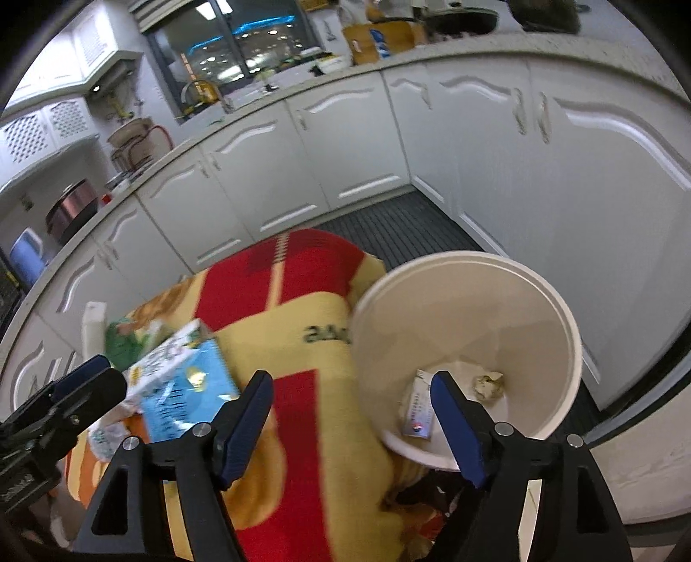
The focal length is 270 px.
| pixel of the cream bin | (557,311) |
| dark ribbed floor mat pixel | (397,228) |
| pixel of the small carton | (416,412) |
